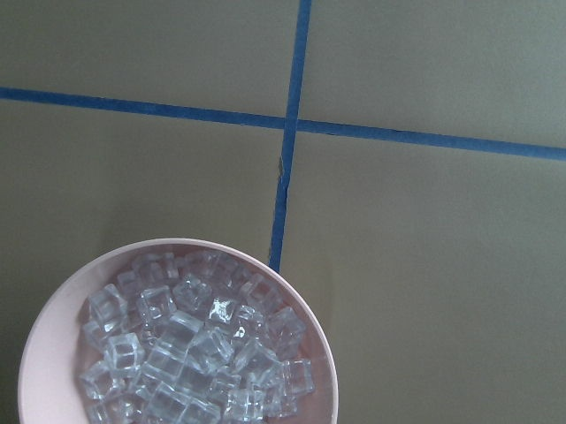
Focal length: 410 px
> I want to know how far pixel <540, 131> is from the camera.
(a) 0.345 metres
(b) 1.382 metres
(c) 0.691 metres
(a) 0.345 metres
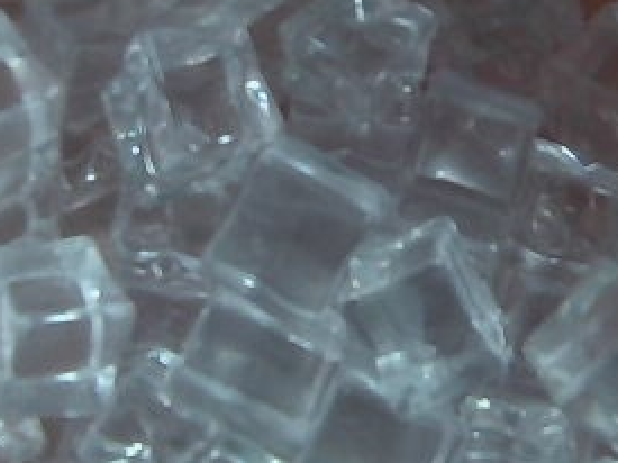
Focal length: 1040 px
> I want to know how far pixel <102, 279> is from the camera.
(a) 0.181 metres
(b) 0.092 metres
(a) 0.181 metres
